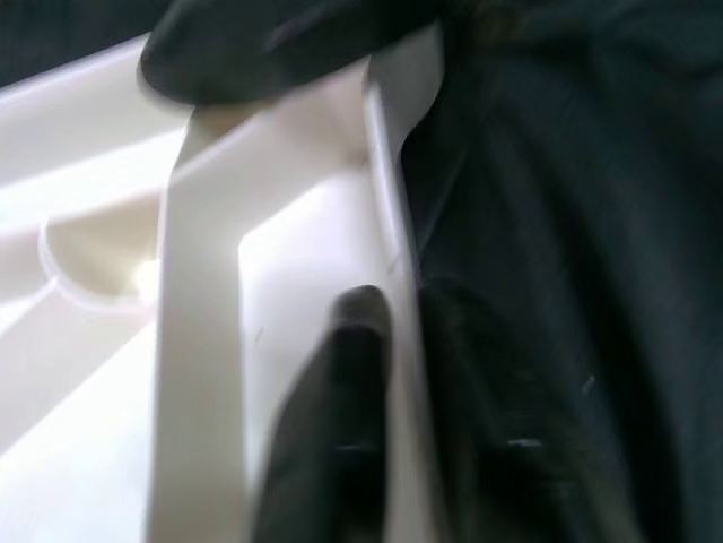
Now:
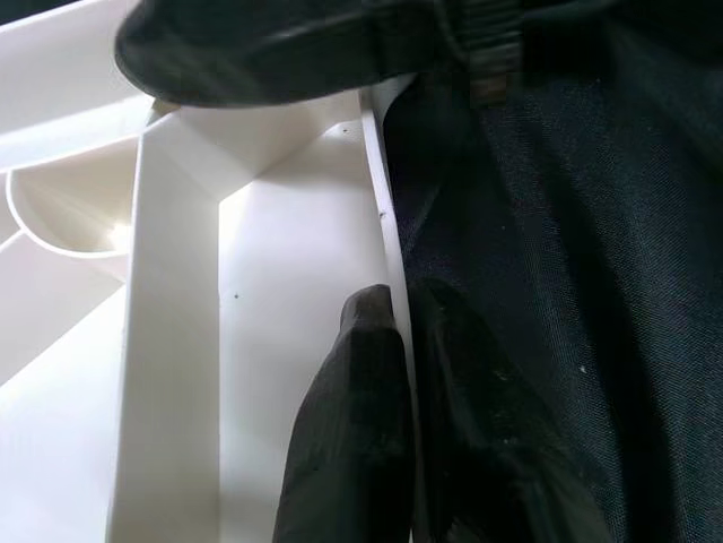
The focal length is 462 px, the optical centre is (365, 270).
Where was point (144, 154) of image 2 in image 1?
[166, 192]
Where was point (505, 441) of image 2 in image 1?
on the gripper
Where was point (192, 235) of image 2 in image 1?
[213, 267]
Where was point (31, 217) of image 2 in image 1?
[62, 254]
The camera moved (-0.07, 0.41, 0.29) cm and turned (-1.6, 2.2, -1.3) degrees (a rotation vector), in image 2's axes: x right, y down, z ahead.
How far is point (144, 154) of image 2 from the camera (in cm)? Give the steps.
Match in image 1: (166, 192)
Lens distortion: small
Without the rotation = (166, 192) rotated by (1.6, -2.2, 1.3) degrees = (145, 172)
Shift in y = 172 - 154 = 18 px
Pixels from centre = 172 - 270 = -98 px
Depth = (focal length * move down - pixels from centre * move ahead) / shift = (462 * 0.41 - (-98) * 0.29) / 18 = (189.42 - (-28.42)) / 18 = 217.84 / 18 = 12.1 cm
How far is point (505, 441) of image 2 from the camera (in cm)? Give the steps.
Match in image 1: it moves with the camera, so can't triangulate
Depth by eye: about 5.4 cm
